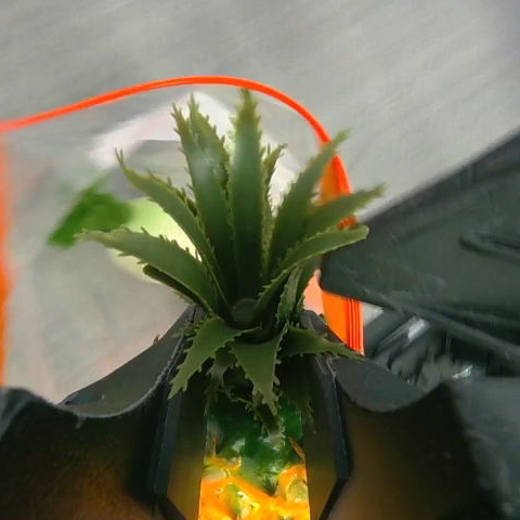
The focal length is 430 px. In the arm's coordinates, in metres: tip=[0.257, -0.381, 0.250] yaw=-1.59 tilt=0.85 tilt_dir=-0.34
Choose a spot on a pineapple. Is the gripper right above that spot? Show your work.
Pineapple: at (241, 260)
Spot straight below the gripper: (163, 263)
Gap right in the picture ≈ -0.014 m (measured parallel to the ground, though from here the point appears right of the landing spot)
Gap up in the picture ≈ 0.022 m
Picture right, in the arm's axes = (cos(yaw), sin(yaw)) = (cos(-1.59), sin(-1.59)) = (-0.019, -1.000)
Picture up, in the arm's axes = (-sin(yaw), cos(yaw)) = (1.000, -0.019)
Move = gap right · picture right + gap up · picture up = -0.014 · (-0.019, -1.000) + 0.022 · (1.000, -0.019) = (0.022, 0.014) m
Goal = tip + move = (0.257, -0.381) + (0.022, 0.014) = (0.279, -0.367) m
Length of the move = √(0.022² + 0.014²) = 0.026 m
Lined up (within 0.02 m)? 0.026 ≥ 0.02, so no
